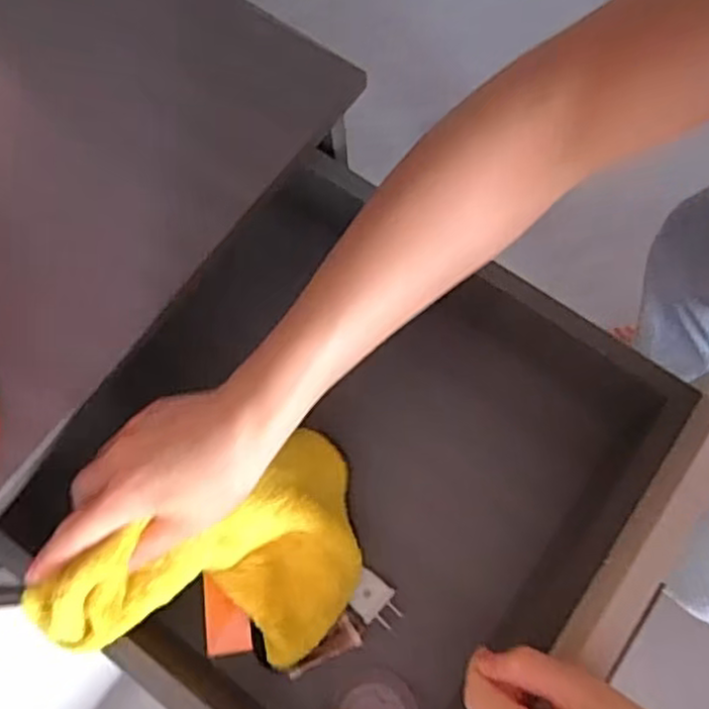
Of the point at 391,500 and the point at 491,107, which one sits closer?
the point at 491,107

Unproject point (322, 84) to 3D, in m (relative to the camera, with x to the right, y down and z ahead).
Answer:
(-0.022, -0.187, 0.492)

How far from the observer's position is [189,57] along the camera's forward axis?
498mm

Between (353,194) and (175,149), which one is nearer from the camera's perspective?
(175,149)

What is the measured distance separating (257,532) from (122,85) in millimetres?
328

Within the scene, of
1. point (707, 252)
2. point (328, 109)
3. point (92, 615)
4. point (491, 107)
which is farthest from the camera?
point (707, 252)

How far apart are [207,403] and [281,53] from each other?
258 millimetres

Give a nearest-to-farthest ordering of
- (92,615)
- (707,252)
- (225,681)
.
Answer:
(92,615) < (225,681) < (707,252)

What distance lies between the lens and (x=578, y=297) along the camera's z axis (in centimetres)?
110.8

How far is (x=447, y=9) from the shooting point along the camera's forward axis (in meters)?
1.362

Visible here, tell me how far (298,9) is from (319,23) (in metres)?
0.046

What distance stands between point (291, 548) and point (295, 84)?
32.0 centimetres

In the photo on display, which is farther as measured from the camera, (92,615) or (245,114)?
(245,114)

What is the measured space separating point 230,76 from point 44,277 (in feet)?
0.624

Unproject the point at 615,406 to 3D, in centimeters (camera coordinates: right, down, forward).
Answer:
(20.8, 4.1, 57.4)

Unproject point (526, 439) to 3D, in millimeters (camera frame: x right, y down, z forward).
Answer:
(139, 69, 581)

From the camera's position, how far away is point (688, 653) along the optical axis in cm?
101.3

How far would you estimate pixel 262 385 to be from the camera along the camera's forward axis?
15.33 inches

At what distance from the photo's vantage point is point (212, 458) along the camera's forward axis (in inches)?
15.35

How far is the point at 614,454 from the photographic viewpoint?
572 mm

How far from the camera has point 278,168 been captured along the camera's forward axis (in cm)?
47.2

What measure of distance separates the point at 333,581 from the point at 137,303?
0.237 m

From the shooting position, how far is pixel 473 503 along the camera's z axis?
57.2 cm
